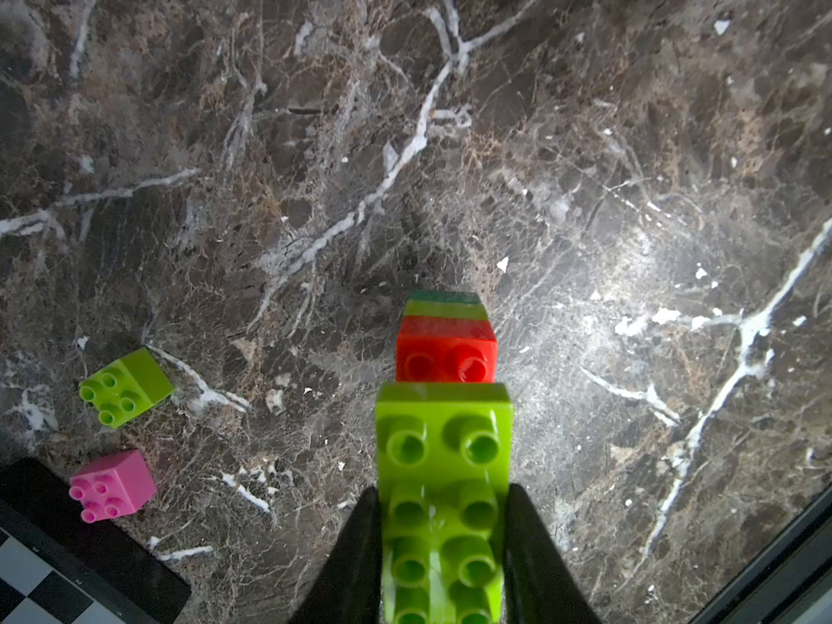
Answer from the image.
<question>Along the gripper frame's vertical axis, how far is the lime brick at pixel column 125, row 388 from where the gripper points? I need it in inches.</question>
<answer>1.7 inches down</answer>
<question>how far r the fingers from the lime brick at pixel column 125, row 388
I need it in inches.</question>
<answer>8.2 inches</answer>
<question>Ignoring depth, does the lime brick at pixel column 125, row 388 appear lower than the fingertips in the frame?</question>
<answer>no</answer>
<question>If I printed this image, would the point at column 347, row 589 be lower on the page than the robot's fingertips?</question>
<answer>yes</answer>
